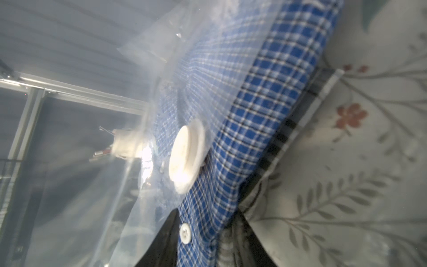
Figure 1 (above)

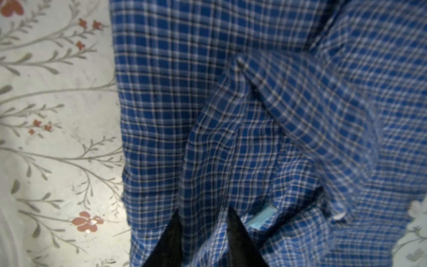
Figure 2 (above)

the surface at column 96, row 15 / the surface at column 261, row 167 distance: 0.117m.
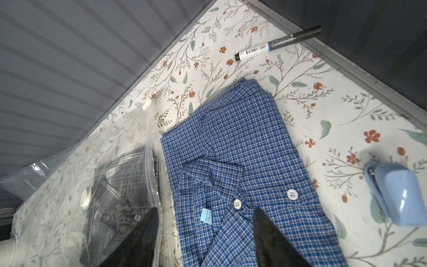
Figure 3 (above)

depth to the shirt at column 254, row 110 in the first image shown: 0.074m.
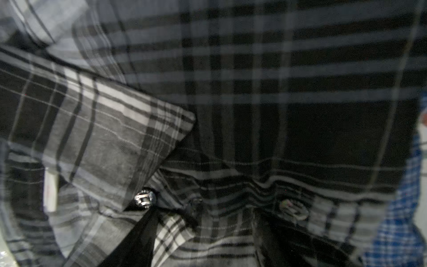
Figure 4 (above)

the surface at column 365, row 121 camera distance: 0.064m.
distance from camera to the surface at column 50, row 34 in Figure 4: 0.078m.
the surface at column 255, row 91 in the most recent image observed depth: 0.071m.
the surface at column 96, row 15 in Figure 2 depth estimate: 0.077m.
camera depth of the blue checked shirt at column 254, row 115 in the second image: 0.078m.
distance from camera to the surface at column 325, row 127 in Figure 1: 0.085m.
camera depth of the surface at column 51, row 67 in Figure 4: 0.081m.
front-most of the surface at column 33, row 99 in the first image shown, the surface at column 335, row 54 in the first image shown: The surface at column 335, row 54 in the first image shown.
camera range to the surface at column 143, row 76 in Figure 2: 0.071m.
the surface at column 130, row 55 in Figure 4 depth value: 0.076m.
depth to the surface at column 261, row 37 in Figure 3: 0.313m.
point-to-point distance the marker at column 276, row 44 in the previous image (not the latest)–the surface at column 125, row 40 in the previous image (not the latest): 0.367m.
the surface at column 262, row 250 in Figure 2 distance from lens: 0.101m.
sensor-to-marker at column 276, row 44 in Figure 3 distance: 0.286m.
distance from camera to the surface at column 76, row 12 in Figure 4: 0.074m.
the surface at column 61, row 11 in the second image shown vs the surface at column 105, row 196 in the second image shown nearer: The surface at column 61, row 11 in the second image shown.
